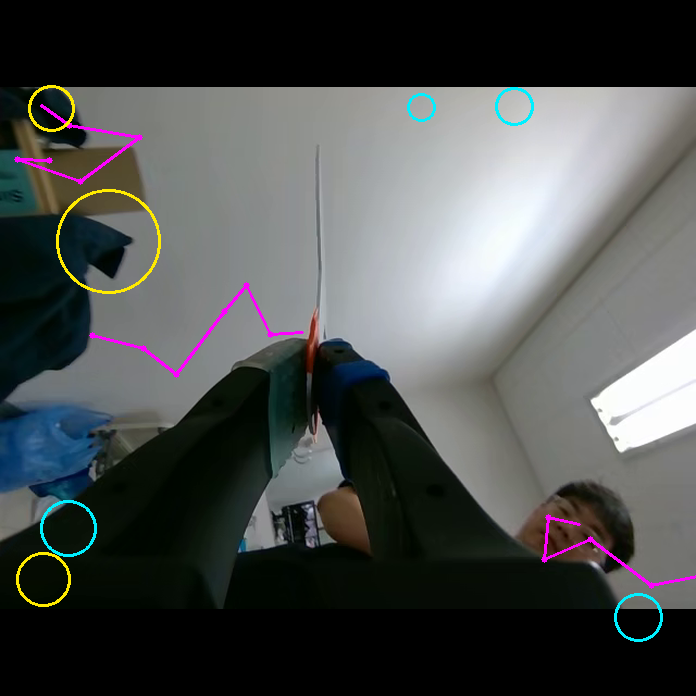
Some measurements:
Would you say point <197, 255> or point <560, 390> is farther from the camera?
point <560, 390>
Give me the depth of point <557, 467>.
6.8 ft
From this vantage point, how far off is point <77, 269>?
1.6 ft
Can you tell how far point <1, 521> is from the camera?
5.1 ft
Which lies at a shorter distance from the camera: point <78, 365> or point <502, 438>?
point <78, 365>
